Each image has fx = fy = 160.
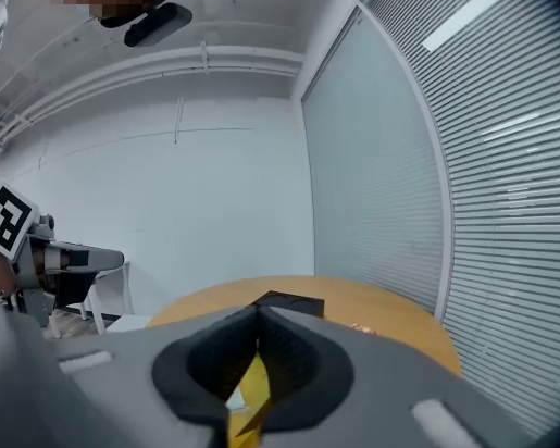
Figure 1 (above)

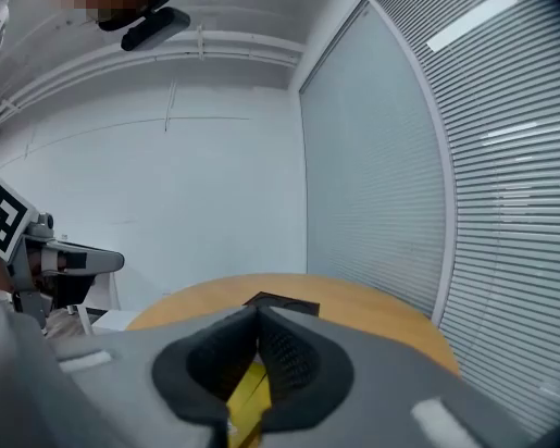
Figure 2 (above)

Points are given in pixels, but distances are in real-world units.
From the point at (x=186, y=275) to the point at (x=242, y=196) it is 0.97 metres.
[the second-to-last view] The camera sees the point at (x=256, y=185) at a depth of 1.65 metres.
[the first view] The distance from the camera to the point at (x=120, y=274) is 1.26 metres.
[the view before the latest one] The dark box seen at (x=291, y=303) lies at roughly 0.49 metres from the camera.
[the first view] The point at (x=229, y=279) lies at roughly 1.58 metres from the camera.
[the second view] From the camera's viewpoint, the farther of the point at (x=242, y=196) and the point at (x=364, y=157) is the point at (x=242, y=196).
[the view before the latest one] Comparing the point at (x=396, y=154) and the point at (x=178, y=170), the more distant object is the point at (x=178, y=170).
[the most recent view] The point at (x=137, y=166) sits 1.25 metres from the camera.
